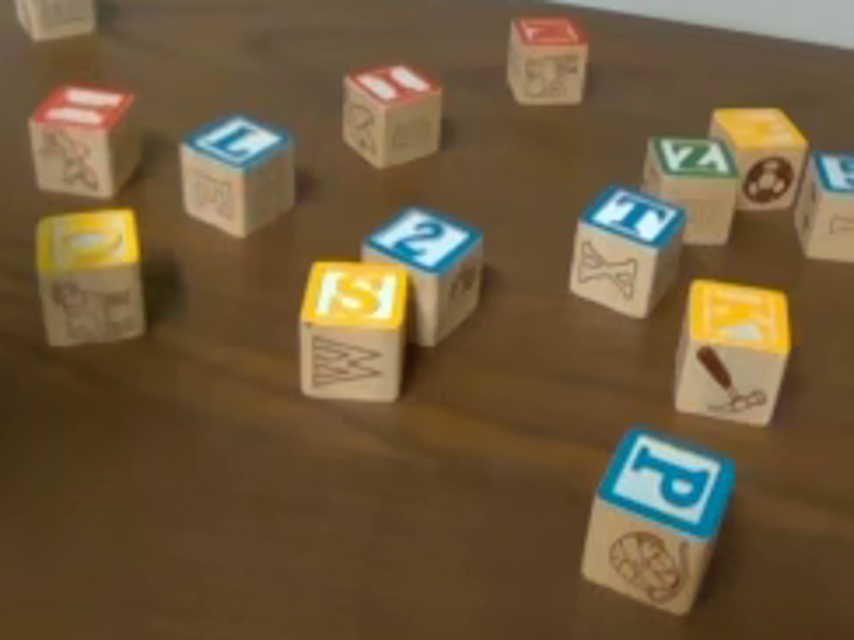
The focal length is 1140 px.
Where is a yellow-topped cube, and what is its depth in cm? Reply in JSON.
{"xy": [85, 243], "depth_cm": 35.4}
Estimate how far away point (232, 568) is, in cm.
29.5
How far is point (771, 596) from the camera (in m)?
0.302
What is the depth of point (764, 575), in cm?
30.8
